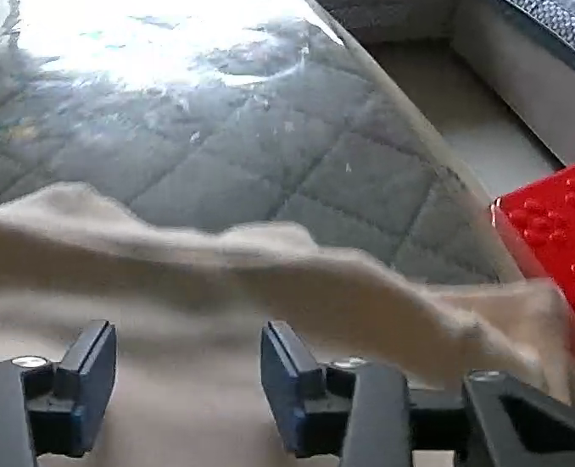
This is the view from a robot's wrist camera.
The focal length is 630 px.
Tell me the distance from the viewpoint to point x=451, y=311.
19.6 cm
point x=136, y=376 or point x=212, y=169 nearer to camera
point x=136, y=376
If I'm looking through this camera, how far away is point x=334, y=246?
24.6 cm
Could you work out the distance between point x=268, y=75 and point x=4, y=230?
18.4 cm
